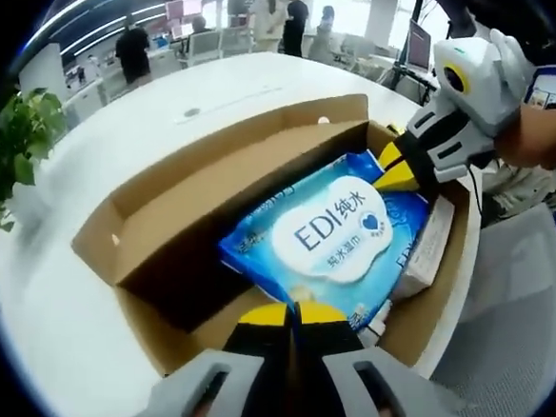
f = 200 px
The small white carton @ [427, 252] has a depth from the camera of 0.132 metres.
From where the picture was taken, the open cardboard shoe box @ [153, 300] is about 0.114 metres away.
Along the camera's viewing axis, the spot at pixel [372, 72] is 1.837 metres out.
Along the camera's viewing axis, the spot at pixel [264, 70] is 0.608 metres out.
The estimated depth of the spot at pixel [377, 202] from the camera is 0.165 metres.
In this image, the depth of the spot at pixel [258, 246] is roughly 0.134 metres.
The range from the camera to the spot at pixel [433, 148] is 0.136 metres.
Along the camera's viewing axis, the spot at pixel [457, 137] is 0.112 metres out.
